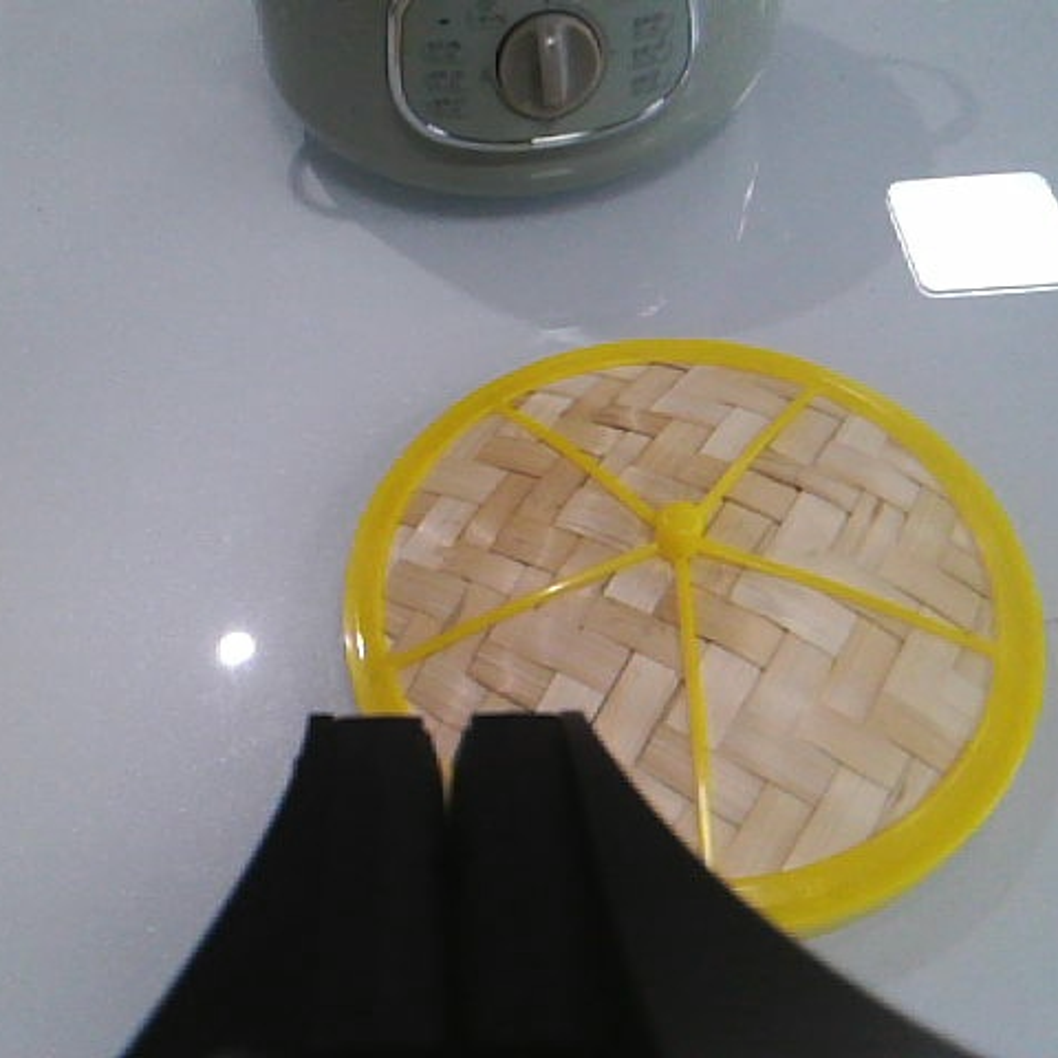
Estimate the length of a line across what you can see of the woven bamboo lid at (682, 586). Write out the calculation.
True span ≈ 21.5 cm
Edges: (408, 452), (1022, 753)
Span in the image = √((1022 − 408)² + (753 − 452)²) = 684 px
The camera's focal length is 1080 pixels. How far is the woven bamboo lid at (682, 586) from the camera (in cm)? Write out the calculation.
Distance from the camera = focal length × true span / span in the image = 1080 × 21.5 / 684 = 33.9 cm
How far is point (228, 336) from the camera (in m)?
0.470
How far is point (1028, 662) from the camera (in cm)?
32.8
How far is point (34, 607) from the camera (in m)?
0.394
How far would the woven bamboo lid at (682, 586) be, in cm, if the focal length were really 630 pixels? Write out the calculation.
Distance from the camera = focal length × true span / span in the image = 630 × 21.5 / 684 = 19.8 cm
